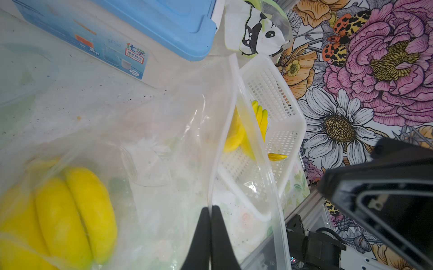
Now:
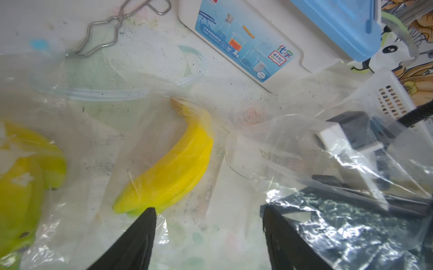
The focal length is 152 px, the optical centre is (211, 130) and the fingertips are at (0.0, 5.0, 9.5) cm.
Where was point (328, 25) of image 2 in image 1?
[144, 27]
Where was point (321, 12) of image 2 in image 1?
[129, 13]
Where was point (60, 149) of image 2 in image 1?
out of view
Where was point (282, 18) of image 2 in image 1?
[106, 15]
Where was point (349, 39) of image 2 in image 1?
[170, 41]
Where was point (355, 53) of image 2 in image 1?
[184, 54]
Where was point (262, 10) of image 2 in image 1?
[79, 4]
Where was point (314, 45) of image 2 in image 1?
[154, 44]
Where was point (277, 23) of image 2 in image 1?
[105, 20]
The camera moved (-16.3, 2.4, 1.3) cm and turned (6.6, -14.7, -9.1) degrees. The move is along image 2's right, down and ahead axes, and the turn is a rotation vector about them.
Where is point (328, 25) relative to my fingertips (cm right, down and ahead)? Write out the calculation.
Same point in image 1: (144, 27)
Lens distortion: small
Without the rotation = (144, 27) rotated by (-6.6, 14.7, 9.1) degrees = (203, 51)
Shift in x = 203 - 328 = -125 px
Pixels from centre = 203 - 211 = -8 px
Depth = (focal length * move right - pixels from centre * move ahead) / shift = (152 * (-16.3) - (-8) * 1.3) / (-125) = (-2477.6 - (-10.4)) / (-125) = -2467.2 / (-125) = 19.7 cm
Right of the camera ≈ 15.2 cm
Down from the camera ≈ -12.8 cm
Offset = (right, down, depth) - fingertips = (15.2, -12.8, 19.7) - (0.0, 5.0, 9.5) = (15.2, -17.8, 10.2) cm
Between the fingers? no
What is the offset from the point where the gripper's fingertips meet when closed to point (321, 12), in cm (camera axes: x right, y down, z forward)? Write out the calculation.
Same point in image 1: (129, 13)
Lens distortion: small
Without the rotation = (129, 13) rotated by (-6.6, 14.7, 9.1) degrees = (193, 40)
Shift in x = 193 - 321 = -128 px
Pixels from centre = 193 - 211 = -18 px
Depth = (focal length * move right - pixels from centre * move ahead) / shift = (152 * (-16.3) - (-18) * 1.3) / (-128) = (-2477.6 - (-23.4)) / (-128) = -2454.2 / (-128) = 19.2 cm
Right of the camera ≈ 14.0 cm
Down from the camera ≈ -14.0 cm
Offset = (right, down, depth) - fingertips = (14.0, -14.0, 19.2) - (0.0, 5.0, 9.5) = (14.0, -19.0, 9.7) cm
Between the fingers? no
